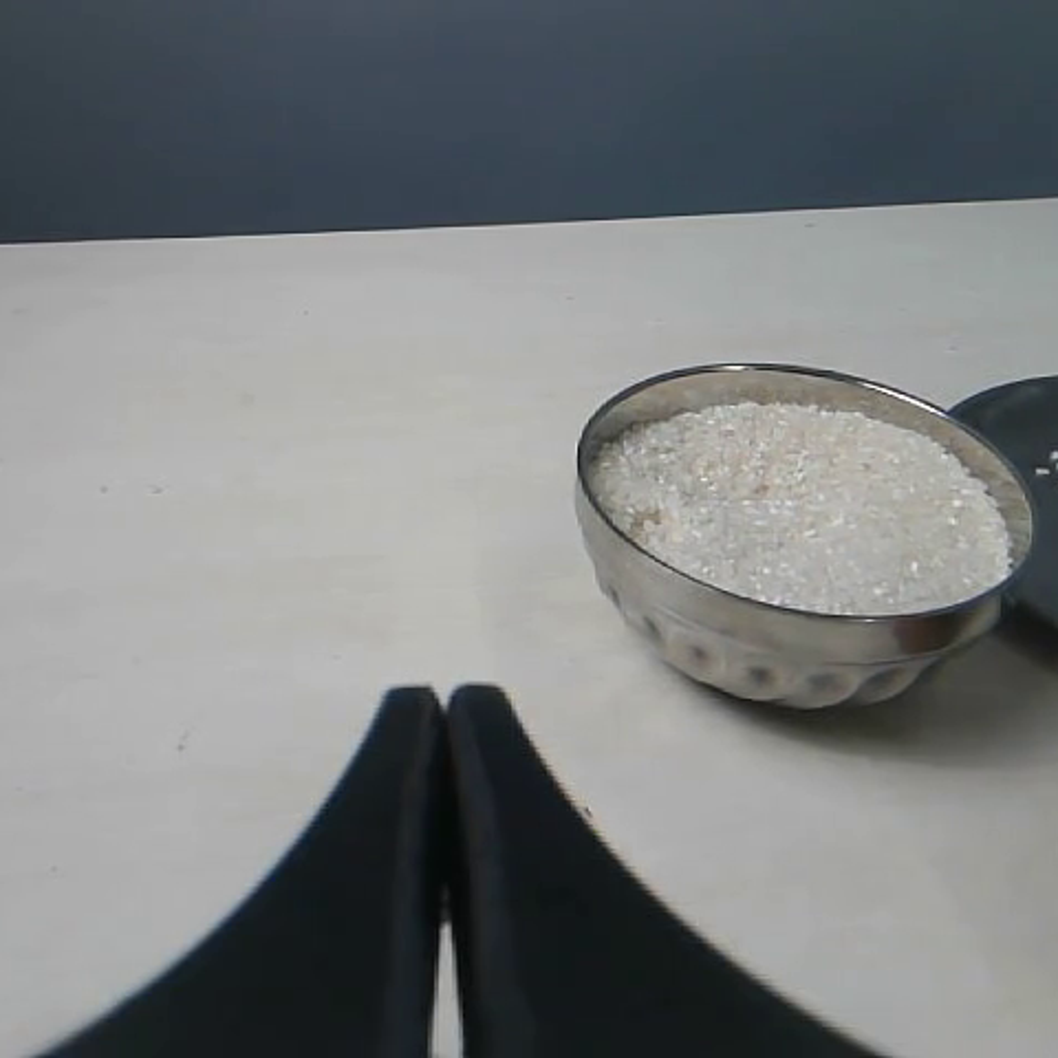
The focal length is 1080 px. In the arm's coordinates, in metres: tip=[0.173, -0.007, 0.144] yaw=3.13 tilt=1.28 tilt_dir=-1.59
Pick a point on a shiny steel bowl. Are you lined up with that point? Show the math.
Shiny steel bowl: pixel (759, 651)
Where the gripper would land if lowered straight down: below the picture
Gap right in the picture ≈ 0.091 m
Gap up in the picture ≈ 0.127 m
Picture right, in the arm's axes = (cos(yaw), sin(yaw)) = (cos(3.13), sin(3.13)) = (-1.000, 0.012)
Picture up, in the arm's axes = (-sin(yaw), cos(yaw)) = (-0.012, -1.000)
Move = gap right × picture right + gap up × picture up = 0.091 × (-1.000, 0.012) + 0.127 × (-0.012, -1.000) = (-0.093, -0.126) m
New position = tip + move = (0.173, -0.007) + (-0.093, -0.126) = (0.080, -0.133) m
Length of the move = √((-0.093)² + (-0.126)²) = 0.157 m
Lined up (within 0.02 m)? 0.157 ≥ 0.02, so no
